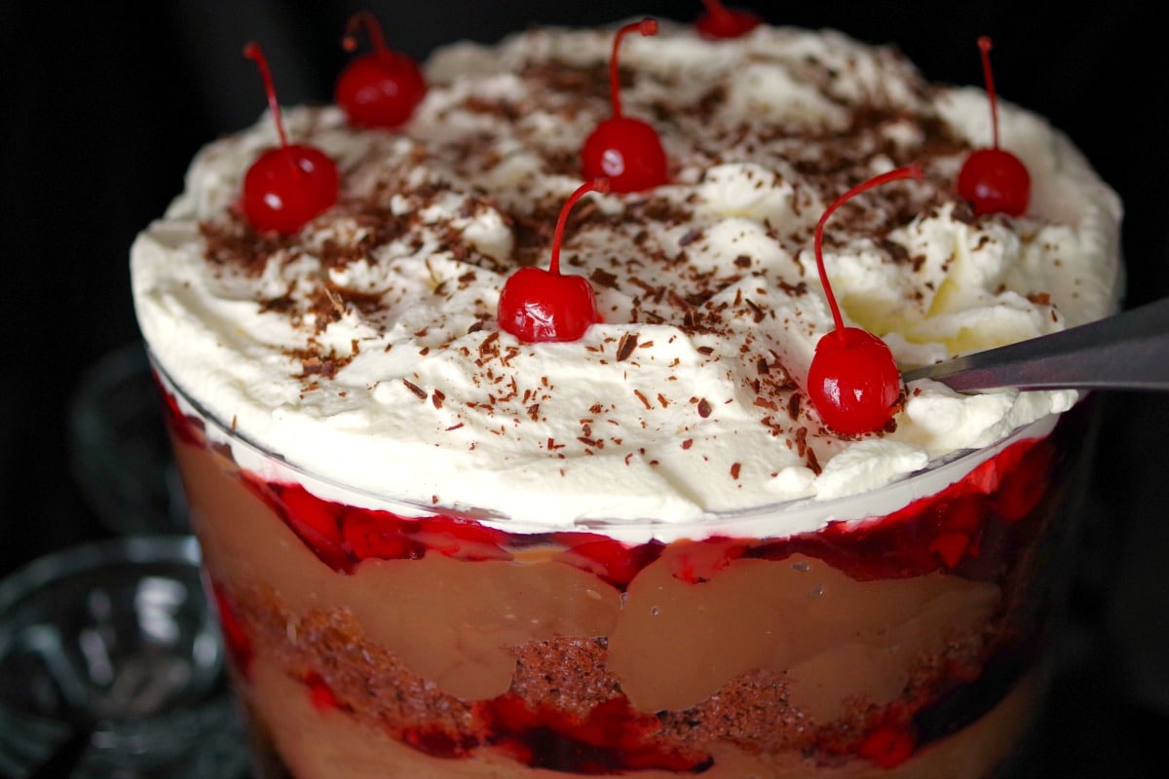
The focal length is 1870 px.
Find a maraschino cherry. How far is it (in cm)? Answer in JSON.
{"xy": [852, 352], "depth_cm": 33.2}
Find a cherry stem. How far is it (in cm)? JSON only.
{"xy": [837, 204], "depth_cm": 35.0}
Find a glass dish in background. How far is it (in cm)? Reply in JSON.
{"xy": [124, 447], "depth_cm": 60.8}
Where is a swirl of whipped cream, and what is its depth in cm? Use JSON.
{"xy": [657, 263], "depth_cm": 38.9}
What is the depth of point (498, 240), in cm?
39.5
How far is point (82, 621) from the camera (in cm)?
54.1
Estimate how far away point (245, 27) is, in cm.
65.5
